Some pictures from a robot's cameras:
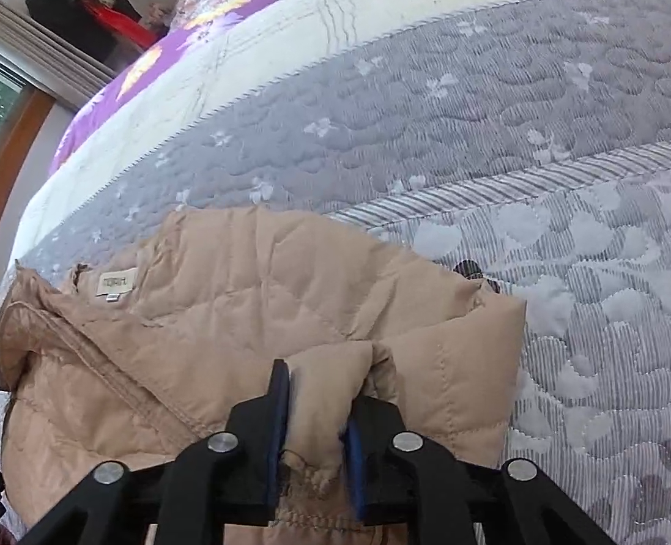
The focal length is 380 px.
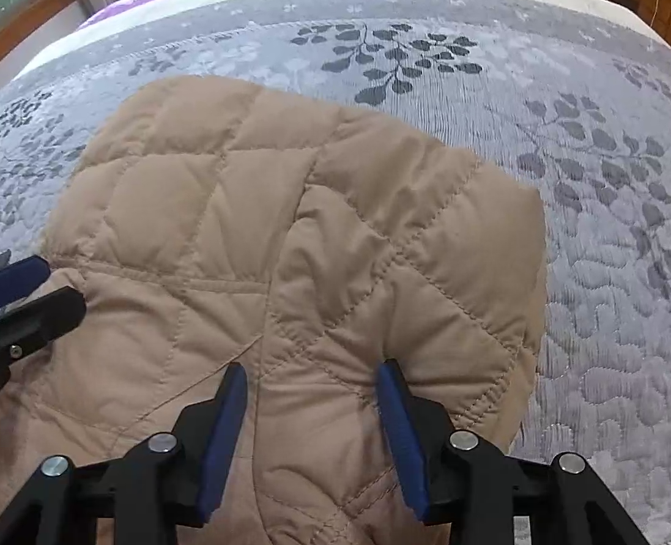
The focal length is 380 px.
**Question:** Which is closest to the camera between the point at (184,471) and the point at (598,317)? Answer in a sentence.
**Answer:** Of the point at (184,471) and the point at (598,317), the lower depth value goes to the point at (184,471).

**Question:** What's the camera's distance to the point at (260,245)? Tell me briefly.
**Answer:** The scene depth at the point at (260,245) is 0.127 metres.

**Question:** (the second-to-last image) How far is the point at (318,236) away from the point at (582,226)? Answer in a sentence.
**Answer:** Taking depth into account, the point at (318,236) and the point at (582,226) are 0.133 metres apart.

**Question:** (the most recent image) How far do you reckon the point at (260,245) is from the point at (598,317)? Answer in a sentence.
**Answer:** The direct distance between the point at (260,245) and the point at (598,317) works out to 0.180 metres.

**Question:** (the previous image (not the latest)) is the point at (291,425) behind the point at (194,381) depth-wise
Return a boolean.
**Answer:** false

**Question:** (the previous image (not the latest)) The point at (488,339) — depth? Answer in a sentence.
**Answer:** The camera sees the point at (488,339) at a depth of 0.123 metres.

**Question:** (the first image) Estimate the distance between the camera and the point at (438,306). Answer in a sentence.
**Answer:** From the lens, the point at (438,306) is about 0.154 metres away.

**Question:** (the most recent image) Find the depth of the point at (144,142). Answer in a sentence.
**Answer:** The distance between the lens and the point at (144,142) is 0.151 metres.

